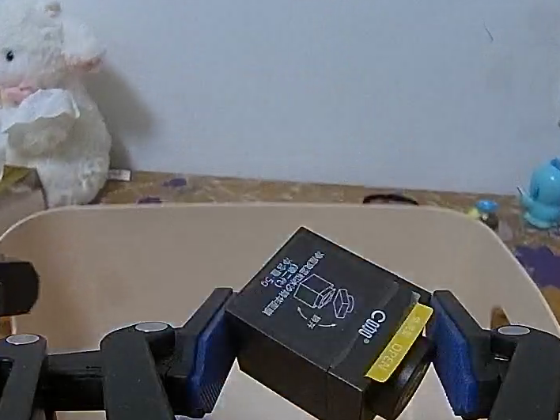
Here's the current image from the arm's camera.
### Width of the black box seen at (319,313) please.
roughly 0.042 m

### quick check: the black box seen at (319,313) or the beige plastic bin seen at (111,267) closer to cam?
the black box

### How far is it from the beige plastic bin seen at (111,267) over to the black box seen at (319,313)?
roughly 0.286 m

